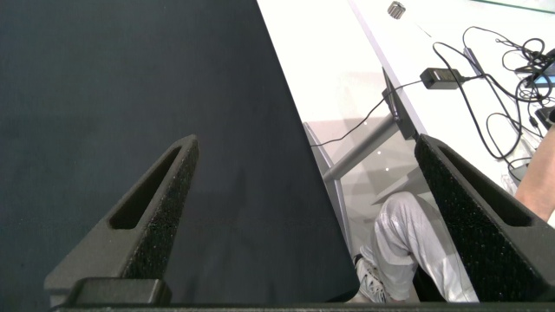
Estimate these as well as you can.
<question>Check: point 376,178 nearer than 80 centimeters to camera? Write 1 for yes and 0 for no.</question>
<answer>0</answer>
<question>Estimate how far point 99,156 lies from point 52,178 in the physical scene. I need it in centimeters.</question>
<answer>5.9</answer>
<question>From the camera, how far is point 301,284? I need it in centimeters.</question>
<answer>40.0</answer>
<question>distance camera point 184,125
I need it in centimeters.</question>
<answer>45.5</answer>
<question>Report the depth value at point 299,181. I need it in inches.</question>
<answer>18.6</answer>
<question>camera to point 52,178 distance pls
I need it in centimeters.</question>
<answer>36.4</answer>
